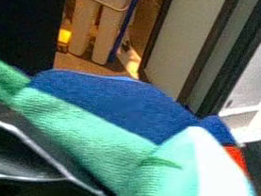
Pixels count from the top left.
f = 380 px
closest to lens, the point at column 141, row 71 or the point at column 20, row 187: the point at column 20, row 187
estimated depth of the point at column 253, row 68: 1073 millimeters
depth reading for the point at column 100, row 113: 84 millimeters
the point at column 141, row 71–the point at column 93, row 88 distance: 1160 millimeters
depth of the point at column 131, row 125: 83 millimeters
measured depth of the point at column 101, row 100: 85 millimeters
